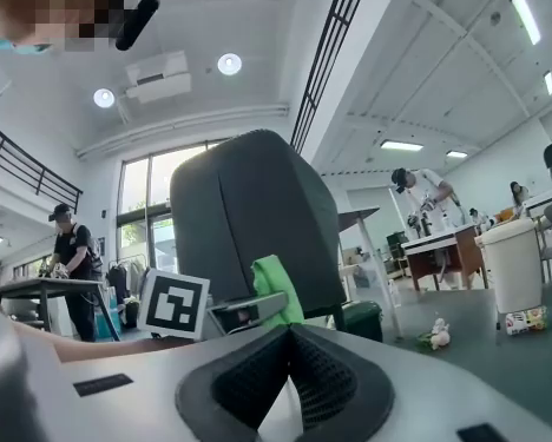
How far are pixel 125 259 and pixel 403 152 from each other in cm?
718.8

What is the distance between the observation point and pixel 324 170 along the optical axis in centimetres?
414.3

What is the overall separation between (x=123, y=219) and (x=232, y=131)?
12.133ft

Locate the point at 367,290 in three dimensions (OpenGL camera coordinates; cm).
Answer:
(164.4, -124.1, -282.5)

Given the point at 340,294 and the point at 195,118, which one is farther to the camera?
the point at 195,118

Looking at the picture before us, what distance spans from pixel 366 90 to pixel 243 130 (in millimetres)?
3381

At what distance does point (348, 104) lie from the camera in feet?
6.77

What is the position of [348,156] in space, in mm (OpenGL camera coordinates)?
(1593, 1472, -3714)

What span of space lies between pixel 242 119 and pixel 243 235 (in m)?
5.33

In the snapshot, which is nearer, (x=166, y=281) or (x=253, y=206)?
(x=166, y=281)

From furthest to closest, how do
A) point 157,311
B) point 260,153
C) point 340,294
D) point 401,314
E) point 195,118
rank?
point 195,118, point 401,314, point 260,153, point 340,294, point 157,311

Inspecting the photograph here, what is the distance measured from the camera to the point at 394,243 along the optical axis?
3804 mm

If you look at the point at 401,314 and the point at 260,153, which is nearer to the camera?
the point at 260,153

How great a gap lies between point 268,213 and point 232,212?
7.9 centimetres

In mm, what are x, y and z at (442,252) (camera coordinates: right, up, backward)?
(1591, -274, -1285)

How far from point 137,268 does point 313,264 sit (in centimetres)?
435.5

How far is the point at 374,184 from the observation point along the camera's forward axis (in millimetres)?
4593

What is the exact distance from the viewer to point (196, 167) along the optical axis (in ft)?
1.36

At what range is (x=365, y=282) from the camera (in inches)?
123.34

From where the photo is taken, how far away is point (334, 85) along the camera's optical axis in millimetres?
2063

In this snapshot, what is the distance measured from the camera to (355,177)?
180.91 inches

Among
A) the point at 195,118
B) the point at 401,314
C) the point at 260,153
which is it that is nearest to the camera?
the point at 260,153

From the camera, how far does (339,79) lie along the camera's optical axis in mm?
1920
